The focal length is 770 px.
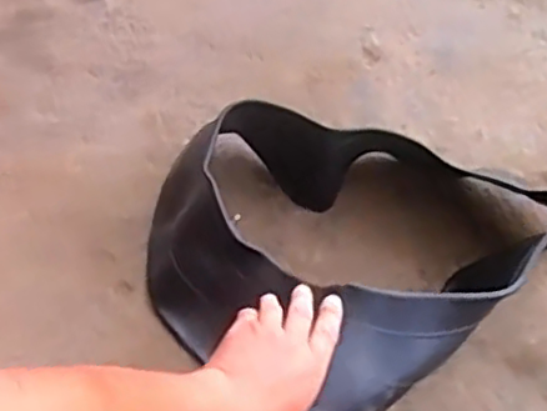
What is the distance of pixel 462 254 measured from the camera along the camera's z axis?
0.881m

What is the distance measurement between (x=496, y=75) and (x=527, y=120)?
0.089 m

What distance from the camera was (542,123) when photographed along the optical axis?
1001 mm

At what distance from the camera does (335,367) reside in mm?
692

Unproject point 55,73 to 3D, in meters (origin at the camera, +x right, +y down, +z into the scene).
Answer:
(-0.294, -0.178, 1.016)

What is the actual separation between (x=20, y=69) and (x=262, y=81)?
0.325 meters

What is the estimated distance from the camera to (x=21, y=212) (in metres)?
0.874

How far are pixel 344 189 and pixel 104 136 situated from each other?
1.010ft

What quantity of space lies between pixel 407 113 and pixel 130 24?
41.8cm

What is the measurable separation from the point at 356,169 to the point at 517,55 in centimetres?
32.7

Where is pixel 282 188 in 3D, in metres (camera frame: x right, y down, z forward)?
(0.011, -0.020, 0.879)

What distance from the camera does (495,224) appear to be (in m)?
0.912

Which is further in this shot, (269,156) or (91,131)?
(91,131)

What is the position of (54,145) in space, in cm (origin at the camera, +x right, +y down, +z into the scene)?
(-27.3, -7.5, 94.5)

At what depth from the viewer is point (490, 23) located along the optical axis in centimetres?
112.6

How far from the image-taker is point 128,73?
1.029 m

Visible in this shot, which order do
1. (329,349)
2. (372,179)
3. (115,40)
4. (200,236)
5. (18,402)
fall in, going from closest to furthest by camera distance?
1. (18,402)
2. (329,349)
3. (200,236)
4. (372,179)
5. (115,40)

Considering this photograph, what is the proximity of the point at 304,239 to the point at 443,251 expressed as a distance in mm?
161

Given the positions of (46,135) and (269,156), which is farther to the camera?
(46,135)

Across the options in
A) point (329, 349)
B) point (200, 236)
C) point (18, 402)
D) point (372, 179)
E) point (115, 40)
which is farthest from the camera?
point (115, 40)

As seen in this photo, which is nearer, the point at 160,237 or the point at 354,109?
the point at 160,237

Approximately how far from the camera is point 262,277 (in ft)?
2.605

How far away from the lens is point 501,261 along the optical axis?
848 mm
